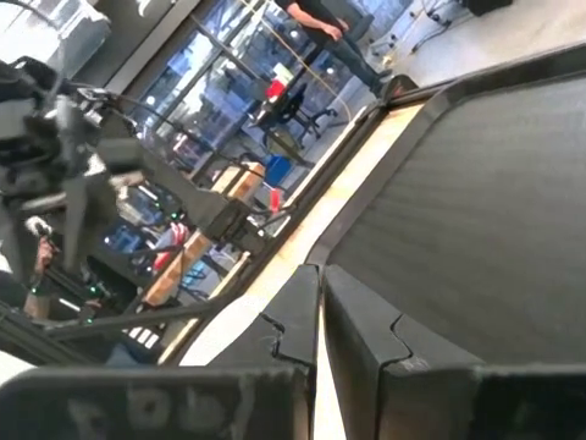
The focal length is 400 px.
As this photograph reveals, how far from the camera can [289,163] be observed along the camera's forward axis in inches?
180.58

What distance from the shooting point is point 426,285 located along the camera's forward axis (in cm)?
35.4

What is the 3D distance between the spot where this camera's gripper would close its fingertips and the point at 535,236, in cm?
25.3

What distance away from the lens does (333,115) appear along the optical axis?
14.940 ft

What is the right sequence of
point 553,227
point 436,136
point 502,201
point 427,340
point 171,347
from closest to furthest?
point 427,340
point 553,227
point 502,201
point 436,136
point 171,347

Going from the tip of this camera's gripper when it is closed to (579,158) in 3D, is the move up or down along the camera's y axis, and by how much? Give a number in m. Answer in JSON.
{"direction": "up", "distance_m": 0.067}

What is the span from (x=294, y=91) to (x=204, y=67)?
999 mm

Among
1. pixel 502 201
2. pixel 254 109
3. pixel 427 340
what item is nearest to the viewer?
pixel 427 340

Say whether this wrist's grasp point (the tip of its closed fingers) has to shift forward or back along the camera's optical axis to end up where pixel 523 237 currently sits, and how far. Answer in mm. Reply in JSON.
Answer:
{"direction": "forward", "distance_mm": 195}

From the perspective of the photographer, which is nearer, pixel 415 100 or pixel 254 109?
pixel 415 100

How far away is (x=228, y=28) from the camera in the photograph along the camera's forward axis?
413.7cm

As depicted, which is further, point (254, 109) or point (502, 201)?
point (254, 109)

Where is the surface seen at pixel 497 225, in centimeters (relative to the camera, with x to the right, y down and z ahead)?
(17.1, 0.5, 33.3)

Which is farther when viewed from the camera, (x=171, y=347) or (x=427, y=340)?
(x=171, y=347)

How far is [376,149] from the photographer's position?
70.4 cm

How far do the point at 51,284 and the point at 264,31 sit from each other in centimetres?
340.6

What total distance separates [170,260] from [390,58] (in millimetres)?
3900

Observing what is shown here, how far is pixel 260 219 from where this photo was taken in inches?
31.23

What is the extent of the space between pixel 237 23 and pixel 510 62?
4.202 m

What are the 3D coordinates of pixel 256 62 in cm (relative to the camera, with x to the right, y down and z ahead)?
(-38.9, -168.9, 427.6)

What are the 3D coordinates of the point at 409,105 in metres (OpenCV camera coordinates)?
(0.208, -0.204, 0.713)

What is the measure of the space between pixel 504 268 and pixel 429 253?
8.9 cm

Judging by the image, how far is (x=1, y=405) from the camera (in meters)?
0.035

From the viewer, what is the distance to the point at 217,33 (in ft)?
13.580

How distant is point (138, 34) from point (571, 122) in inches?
175.05

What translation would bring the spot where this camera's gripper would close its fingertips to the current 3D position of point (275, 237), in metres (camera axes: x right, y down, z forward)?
(-0.043, 0.015, 0.645)

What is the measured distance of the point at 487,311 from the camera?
285 millimetres
